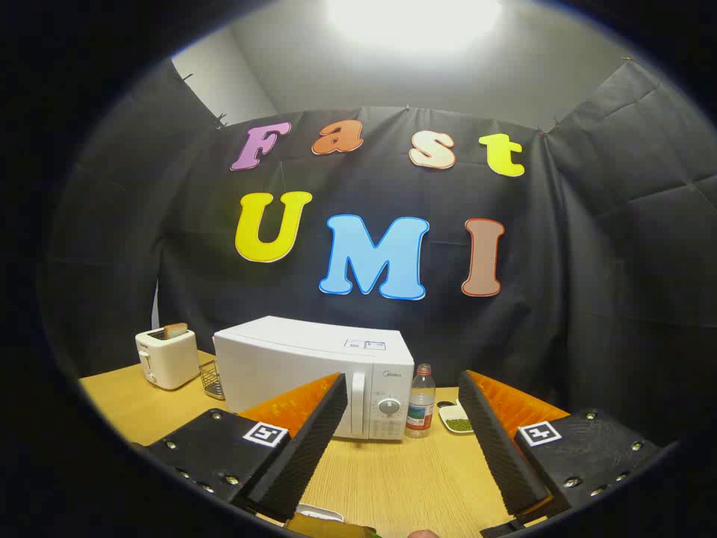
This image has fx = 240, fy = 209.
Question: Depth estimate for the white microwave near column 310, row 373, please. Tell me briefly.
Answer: Looks like 37.3 cm.

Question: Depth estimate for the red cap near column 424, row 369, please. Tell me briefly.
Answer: Looks like 41.6 cm.

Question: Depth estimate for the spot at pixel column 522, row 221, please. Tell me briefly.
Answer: Looks like 70.6 cm.

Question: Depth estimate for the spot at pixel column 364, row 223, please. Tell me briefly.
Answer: Looks like 79.8 cm.

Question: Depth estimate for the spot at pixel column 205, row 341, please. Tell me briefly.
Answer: Looks like 81.2 cm.

